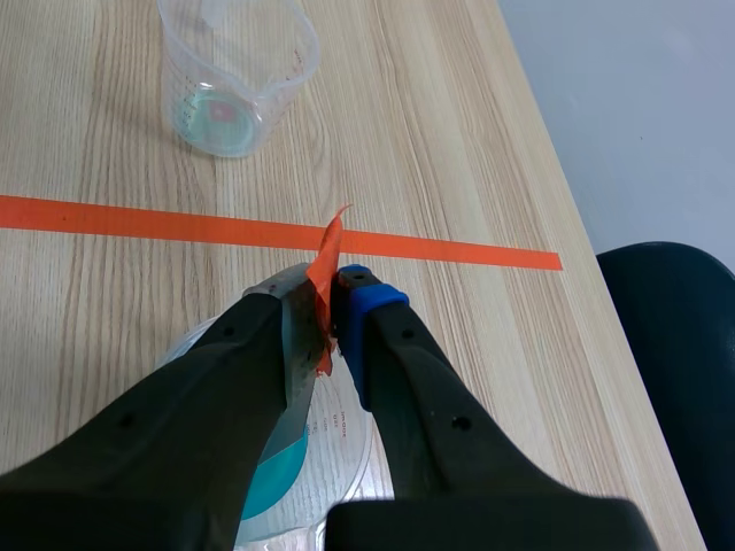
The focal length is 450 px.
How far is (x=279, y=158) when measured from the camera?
34.6cm

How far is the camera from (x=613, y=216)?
101.6cm

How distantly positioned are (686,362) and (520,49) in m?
0.65

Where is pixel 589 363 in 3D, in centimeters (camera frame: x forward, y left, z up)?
(41.6, -20.1, -8.5)

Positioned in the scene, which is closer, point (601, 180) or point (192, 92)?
point (192, 92)

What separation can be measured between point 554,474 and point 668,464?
15.0 cm

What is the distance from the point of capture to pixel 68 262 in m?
0.25

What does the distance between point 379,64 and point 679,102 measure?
0.65 metres

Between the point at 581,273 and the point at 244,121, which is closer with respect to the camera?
the point at 244,121

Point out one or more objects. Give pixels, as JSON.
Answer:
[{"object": "beaker", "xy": [311, 460]}]

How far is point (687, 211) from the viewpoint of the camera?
3.074 feet

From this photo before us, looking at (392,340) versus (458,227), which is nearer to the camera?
(392,340)

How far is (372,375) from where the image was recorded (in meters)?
0.10

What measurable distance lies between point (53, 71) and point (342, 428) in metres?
0.29

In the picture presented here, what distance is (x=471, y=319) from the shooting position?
0.37 metres

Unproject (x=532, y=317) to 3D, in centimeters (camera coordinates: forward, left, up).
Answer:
(40.5, -14.3, -4.0)

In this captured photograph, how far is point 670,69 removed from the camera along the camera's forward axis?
0.77 m

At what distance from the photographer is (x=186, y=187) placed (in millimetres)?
300
